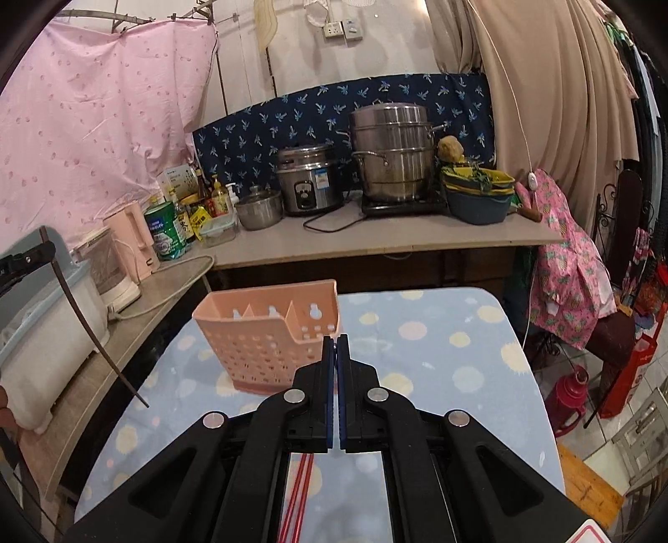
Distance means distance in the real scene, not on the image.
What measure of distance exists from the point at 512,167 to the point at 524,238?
0.490 m

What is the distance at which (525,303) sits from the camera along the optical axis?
2.508 ft

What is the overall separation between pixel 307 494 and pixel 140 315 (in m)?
0.535

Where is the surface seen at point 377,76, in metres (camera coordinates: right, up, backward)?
(0.181, 0.877, -0.844)

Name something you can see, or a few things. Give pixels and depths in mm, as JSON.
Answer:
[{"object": "pink perforated utensil basket", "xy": [267, 338], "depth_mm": 289}, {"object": "blue spotted tablecloth", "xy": [439, 359], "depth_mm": 351}, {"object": "counter", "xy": [376, 242], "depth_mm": 667}]

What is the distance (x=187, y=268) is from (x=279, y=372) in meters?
0.525

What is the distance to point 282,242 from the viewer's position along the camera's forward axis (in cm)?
77.5

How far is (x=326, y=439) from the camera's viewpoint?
0.064 m

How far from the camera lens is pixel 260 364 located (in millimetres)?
316

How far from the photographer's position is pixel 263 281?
87.0 cm

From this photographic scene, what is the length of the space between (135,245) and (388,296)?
0.754 meters

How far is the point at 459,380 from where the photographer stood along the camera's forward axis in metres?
0.310

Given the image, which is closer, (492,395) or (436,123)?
(492,395)

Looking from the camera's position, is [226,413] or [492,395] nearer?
[492,395]

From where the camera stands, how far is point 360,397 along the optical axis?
79 millimetres

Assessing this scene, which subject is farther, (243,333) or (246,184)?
(246,184)

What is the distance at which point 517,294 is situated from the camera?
79.7 cm

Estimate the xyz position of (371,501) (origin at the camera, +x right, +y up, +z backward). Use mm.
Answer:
(38, -234, -198)
